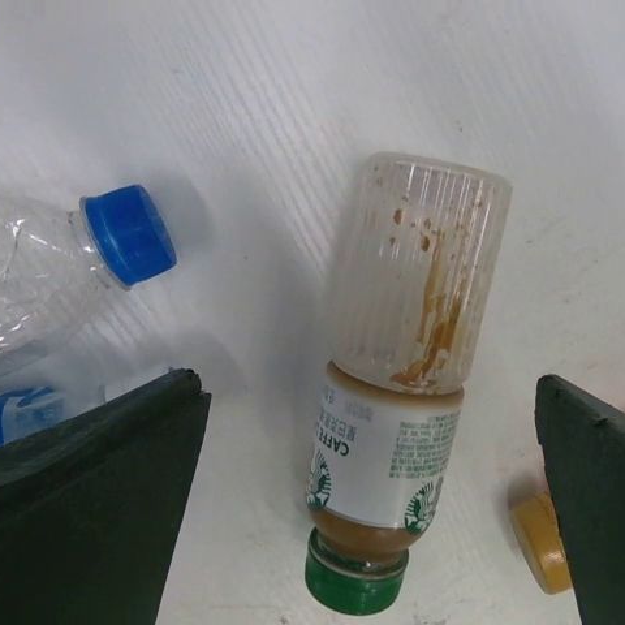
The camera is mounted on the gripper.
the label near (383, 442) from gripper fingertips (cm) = 5
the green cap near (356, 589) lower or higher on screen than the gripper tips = lower
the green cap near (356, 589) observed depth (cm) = 21
